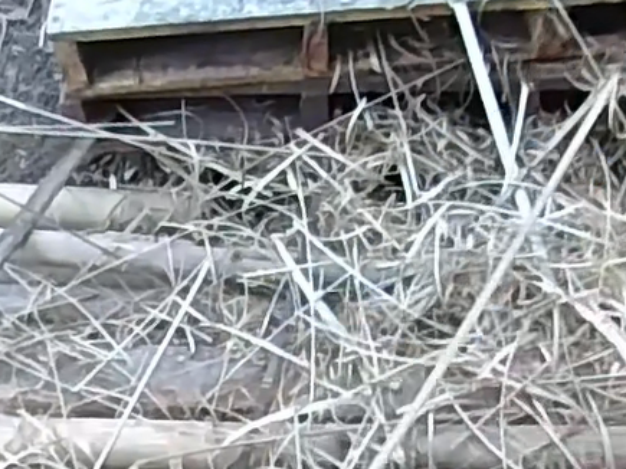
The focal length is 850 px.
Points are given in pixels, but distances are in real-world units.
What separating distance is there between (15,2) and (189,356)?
90.2 cm

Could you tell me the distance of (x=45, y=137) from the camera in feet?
4.501

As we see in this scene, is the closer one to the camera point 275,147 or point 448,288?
point 448,288

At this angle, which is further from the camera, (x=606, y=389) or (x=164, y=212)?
(x=164, y=212)

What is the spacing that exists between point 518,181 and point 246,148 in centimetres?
39.1

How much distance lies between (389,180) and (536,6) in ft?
0.890

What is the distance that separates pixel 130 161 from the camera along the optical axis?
1.328 meters

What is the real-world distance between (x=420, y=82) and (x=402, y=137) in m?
0.078

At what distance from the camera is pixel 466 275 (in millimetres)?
913

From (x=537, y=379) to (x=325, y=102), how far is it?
488 mm

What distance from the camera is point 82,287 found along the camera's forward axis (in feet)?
3.249

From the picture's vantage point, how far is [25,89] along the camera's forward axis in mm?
1432

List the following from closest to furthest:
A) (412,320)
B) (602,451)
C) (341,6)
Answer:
(602,451) → (412,320) → (341,6)

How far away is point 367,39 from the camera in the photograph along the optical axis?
1.090 m

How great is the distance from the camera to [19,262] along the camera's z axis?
3.254 feet

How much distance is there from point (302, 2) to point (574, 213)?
40.4 centimetres

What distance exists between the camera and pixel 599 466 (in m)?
0.741

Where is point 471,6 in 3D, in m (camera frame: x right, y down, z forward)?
(0.185, -0.267, 1.009)

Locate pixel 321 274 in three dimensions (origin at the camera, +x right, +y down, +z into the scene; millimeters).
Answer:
(9, 43, 932)

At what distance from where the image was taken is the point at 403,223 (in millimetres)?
991

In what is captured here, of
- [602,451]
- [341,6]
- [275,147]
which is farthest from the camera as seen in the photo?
[275,147]

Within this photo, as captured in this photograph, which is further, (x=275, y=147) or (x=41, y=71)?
(x=41, y=71)

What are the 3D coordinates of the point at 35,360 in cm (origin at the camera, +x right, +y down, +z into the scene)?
(-30.3, 13.7, 92.1)
